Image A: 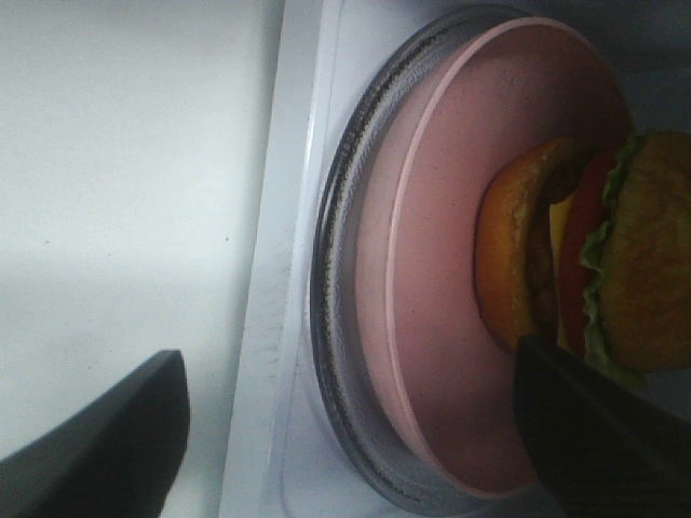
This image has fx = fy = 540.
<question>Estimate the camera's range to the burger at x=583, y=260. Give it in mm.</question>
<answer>191 millimetres</answer>
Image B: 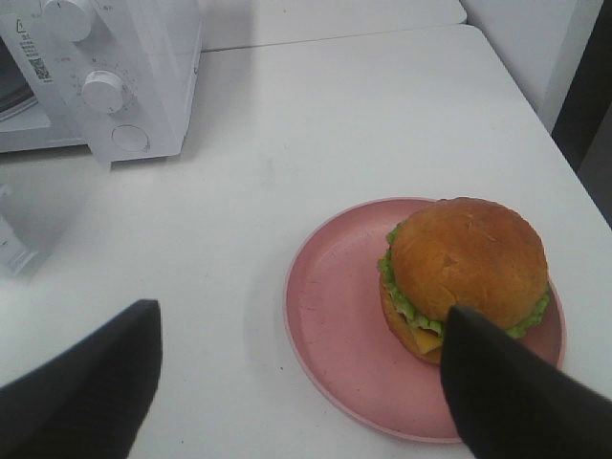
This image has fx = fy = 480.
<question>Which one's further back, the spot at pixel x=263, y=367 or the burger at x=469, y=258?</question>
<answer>the spot at pixel x=263, y=367</answer>
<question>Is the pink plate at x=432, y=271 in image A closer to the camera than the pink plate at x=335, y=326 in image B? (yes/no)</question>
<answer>yes</answer>
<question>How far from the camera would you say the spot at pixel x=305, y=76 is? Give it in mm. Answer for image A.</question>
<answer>190 millimetres</answer>
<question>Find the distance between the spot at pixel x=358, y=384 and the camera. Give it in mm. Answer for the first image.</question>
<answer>198 millimetres</answer>
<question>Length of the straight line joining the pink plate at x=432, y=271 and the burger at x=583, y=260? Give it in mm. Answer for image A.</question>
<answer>58 millimetres</answer>
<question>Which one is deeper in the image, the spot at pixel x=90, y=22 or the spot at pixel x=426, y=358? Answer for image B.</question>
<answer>the spot at pixel x=90, y=22</answer>
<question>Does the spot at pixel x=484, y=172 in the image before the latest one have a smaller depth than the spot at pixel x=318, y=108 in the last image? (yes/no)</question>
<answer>yes</answer>
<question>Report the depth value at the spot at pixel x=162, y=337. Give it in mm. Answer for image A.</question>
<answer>221 millimetres</answer>
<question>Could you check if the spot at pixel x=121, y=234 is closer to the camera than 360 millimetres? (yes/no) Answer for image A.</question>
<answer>yes</answer>
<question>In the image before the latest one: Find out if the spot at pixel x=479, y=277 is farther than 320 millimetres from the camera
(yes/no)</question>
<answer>no</answer>
